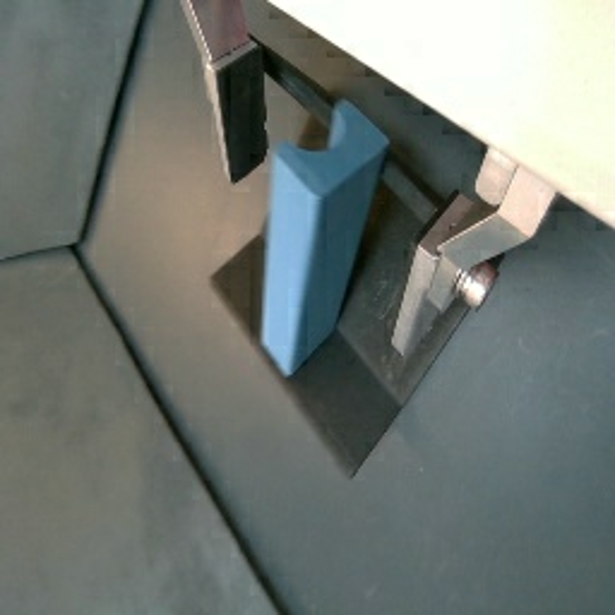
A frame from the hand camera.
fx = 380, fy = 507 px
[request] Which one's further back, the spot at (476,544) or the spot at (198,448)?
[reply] The spot at (198,448).
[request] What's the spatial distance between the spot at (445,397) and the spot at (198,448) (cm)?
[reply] ~19.6 cm.
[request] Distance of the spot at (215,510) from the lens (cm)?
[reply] ~28.1 cm.
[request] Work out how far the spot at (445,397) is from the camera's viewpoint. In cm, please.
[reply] ~19.7 cm.
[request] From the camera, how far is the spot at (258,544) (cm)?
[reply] ~27.6 cm.
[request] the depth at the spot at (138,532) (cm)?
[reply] ~27.7 cm.
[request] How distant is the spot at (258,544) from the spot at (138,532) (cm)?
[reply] ~9.0 cm.
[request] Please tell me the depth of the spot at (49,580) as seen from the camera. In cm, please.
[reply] ~26.7 cm.
